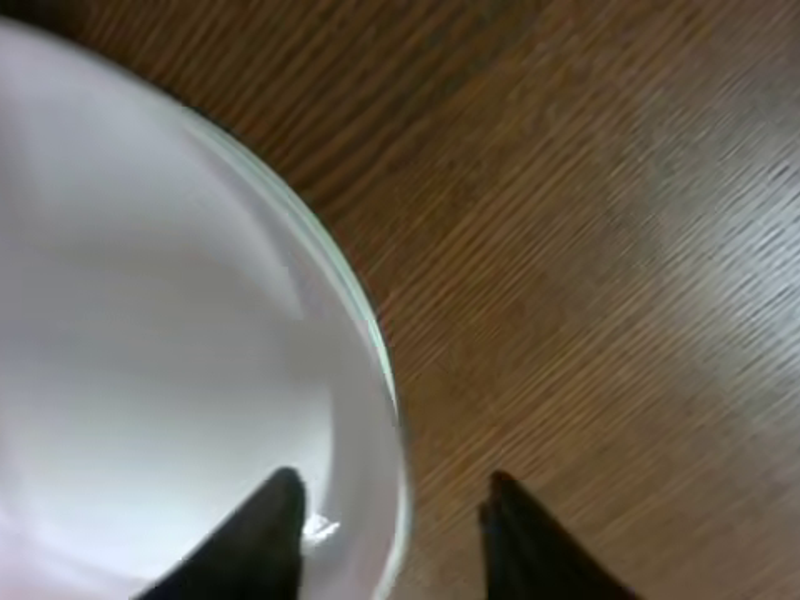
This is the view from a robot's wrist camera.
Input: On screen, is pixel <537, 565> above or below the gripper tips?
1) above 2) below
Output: 2
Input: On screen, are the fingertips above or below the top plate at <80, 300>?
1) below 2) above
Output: 1
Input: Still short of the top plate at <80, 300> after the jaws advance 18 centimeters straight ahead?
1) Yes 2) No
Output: 2
